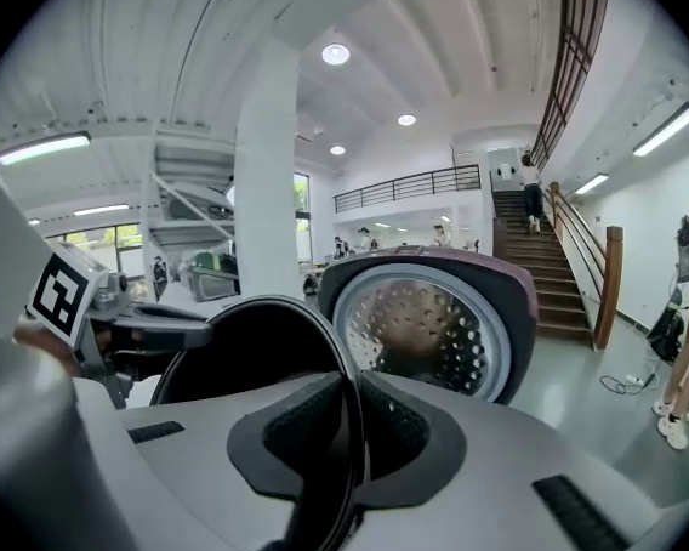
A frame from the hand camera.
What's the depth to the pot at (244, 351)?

167 millimetres

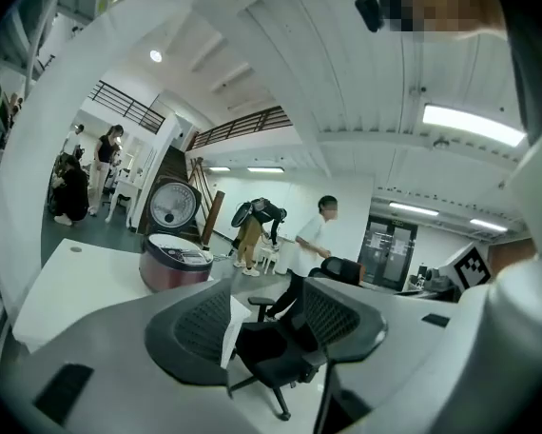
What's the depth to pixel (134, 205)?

1979 millimetres

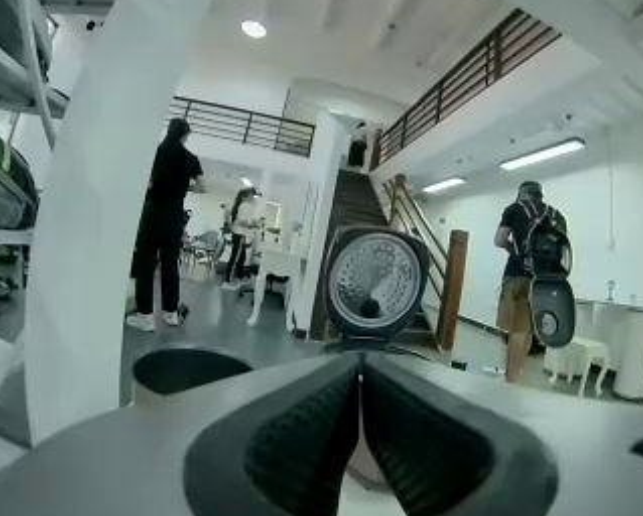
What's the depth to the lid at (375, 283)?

731 millimetres

